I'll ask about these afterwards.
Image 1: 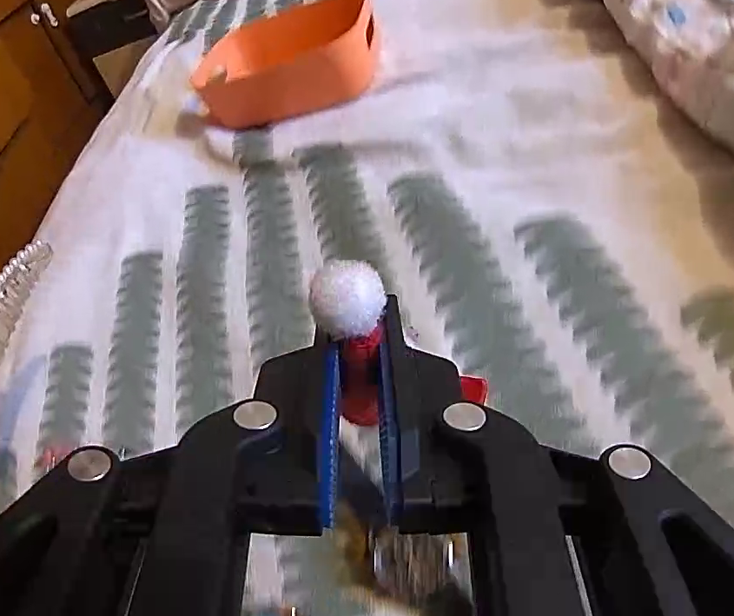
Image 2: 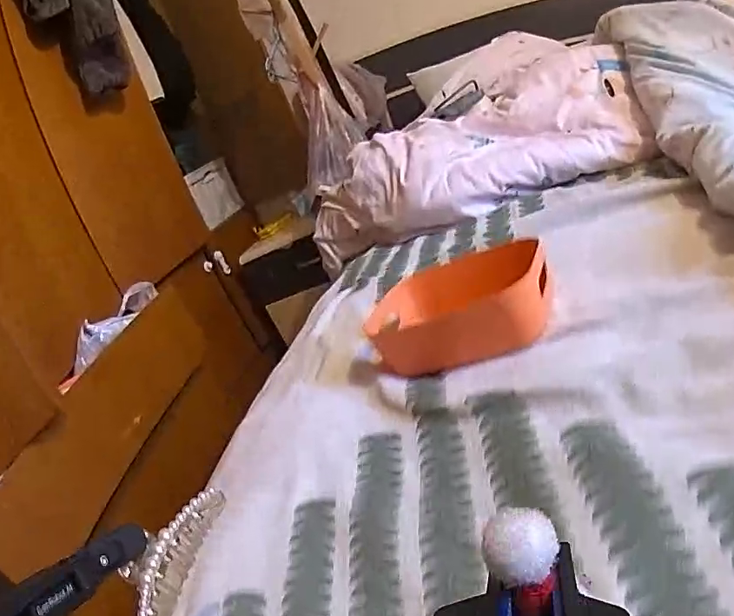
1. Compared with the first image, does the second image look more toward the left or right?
left
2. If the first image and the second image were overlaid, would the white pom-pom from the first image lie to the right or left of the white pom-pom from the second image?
left
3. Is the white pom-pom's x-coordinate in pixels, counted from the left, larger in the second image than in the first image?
yes
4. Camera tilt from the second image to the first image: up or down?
down
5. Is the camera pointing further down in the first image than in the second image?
yes
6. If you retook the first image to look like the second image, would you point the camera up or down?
up
